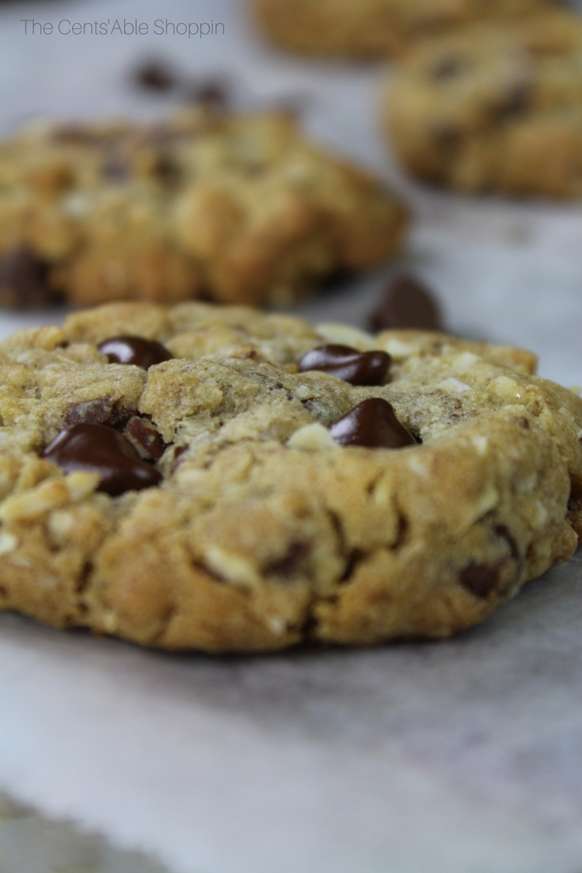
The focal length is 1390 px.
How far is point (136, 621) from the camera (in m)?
0.133
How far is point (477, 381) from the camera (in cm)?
15.7
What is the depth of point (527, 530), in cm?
14.2
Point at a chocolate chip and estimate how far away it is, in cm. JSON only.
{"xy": [102, 457], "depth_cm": 14.0}
